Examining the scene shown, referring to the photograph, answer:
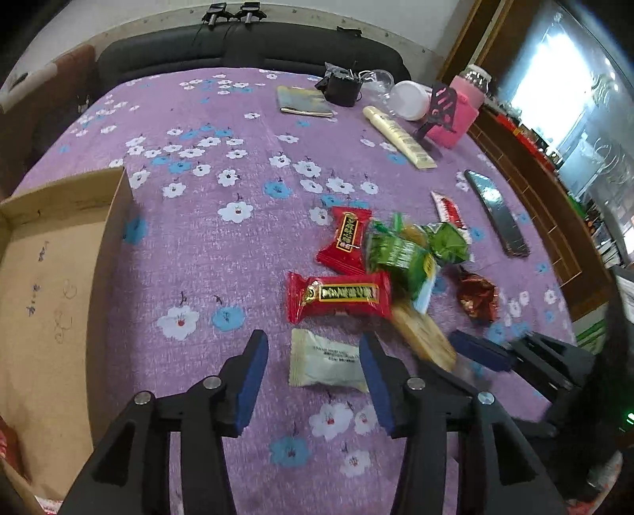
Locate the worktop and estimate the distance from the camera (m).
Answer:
(222, 246), 0.162 m

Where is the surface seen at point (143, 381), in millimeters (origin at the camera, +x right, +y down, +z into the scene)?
(-99, 63, 106)

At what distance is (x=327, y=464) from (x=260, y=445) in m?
0.040

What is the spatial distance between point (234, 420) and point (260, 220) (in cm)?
14.7

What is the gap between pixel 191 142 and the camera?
0.211m

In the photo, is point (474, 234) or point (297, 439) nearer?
point (297, 439)

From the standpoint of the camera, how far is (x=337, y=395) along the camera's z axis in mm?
132

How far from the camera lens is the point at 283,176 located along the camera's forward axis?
21.0 cm

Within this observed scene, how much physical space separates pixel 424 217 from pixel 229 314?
0.212 meters

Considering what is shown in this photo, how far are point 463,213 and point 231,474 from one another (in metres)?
0.343

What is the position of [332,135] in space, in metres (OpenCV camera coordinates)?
(0.024, -0.175, 0.274)

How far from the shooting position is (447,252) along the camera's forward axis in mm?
191

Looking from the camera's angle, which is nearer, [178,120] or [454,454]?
[454,454]

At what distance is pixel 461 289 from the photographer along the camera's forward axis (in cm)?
18.3

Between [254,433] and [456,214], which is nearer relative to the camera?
[254,433]

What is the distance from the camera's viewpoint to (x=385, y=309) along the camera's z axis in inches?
5.68

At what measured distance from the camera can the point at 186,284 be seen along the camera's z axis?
142 millimetres

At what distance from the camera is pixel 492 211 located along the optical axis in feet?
0.904
